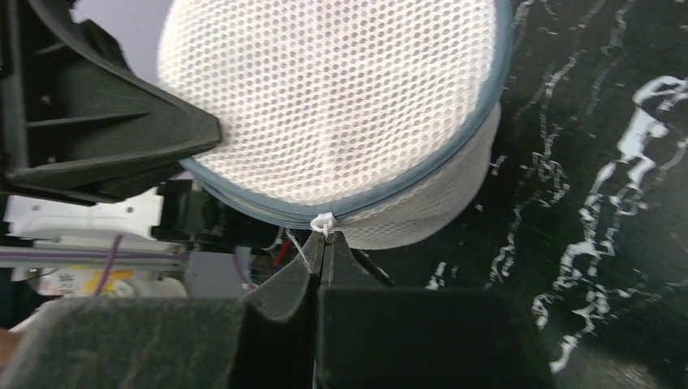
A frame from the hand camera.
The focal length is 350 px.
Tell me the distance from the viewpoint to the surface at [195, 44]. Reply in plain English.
Depth: 16 centimetres.

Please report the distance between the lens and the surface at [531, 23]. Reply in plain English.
Somewhere near 26 centimetres.

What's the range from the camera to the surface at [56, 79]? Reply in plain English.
Depth: 16 centimetres.

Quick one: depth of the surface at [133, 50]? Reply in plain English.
54 centimetres.

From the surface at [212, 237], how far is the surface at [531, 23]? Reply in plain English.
Around 34 centimetres.

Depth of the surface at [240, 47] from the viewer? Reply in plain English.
Somewhere near 16 centimetres.

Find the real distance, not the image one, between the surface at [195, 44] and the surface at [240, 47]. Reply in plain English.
Approximately 2 centimetres.

